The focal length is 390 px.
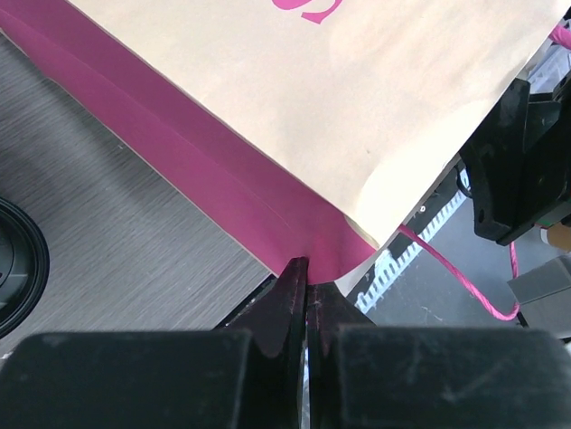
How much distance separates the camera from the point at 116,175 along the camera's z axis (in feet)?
0.999

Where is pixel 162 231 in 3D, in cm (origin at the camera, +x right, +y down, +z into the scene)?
(-10.1, 1.4, 32.9)

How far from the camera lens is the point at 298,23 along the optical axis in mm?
105

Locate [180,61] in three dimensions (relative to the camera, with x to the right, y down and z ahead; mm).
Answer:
(-27, -40, 103)

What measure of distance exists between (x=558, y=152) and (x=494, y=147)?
39mm

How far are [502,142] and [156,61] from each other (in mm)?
181

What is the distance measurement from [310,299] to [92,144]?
253 millimetres

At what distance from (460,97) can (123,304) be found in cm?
30.5

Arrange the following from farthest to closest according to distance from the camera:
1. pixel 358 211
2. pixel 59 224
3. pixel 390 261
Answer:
1. pixel 390 261
2. pixel 59 224
3. pixel 358 211

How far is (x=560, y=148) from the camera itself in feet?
0.543

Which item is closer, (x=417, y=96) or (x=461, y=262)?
(x=417, y=96)

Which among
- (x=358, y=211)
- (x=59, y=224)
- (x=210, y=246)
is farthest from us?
(x=210, y=246)

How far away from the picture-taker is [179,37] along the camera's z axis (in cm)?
10.5

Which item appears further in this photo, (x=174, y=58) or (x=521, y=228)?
(x=521, y=228)

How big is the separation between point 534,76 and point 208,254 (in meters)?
0.545

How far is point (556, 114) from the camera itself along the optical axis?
0.200 m

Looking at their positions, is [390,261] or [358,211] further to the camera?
[390,261]

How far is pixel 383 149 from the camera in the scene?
0.299 feet

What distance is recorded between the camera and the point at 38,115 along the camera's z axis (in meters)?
0.274

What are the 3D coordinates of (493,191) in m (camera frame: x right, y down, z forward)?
(0.107, -0.012, 0.194)

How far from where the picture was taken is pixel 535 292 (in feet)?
0.411

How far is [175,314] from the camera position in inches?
13.67
